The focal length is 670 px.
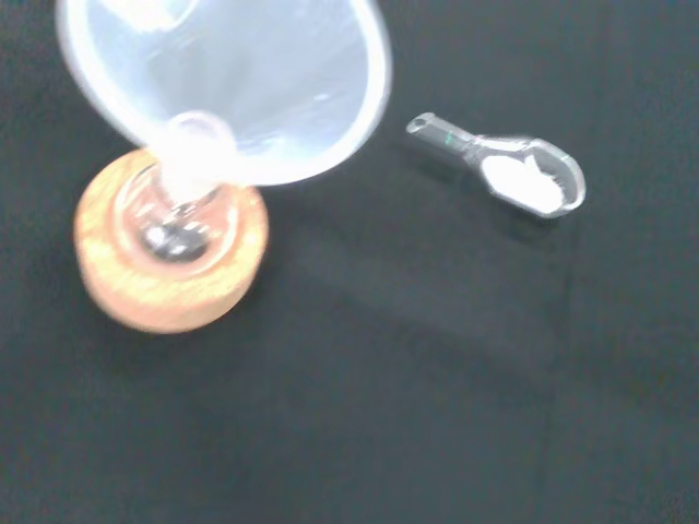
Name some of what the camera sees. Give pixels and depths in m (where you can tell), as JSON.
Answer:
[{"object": "cork ring", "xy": [164, 296]}, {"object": "clear funnel", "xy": [241, 75]}, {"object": "small round-bottom flask", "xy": [175, 223], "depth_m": 0.273}]

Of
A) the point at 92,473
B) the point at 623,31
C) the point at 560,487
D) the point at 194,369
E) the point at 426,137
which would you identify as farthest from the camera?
the point at 623,31

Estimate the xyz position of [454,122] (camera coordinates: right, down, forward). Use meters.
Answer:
(0.060, -0.083, 0.394)

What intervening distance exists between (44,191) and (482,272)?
0.220m

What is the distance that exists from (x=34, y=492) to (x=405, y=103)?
0.271 meters

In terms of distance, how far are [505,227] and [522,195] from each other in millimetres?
22

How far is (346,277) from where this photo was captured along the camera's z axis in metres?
0.335

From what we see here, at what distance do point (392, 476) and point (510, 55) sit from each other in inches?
10.82

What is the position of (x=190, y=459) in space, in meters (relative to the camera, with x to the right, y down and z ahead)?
(-0.068, 0.082, 0.281)

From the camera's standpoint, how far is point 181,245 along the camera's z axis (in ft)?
0.921

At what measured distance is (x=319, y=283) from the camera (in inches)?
12.98

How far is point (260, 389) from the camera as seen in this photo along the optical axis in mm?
301

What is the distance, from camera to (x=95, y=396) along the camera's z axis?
11.06 inches

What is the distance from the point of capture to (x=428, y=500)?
0.990 feet

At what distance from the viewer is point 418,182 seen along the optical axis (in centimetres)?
37.0

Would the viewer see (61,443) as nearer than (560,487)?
Yes

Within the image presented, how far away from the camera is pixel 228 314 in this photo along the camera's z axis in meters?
0.310

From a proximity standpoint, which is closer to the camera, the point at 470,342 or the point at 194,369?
the point at 194,369
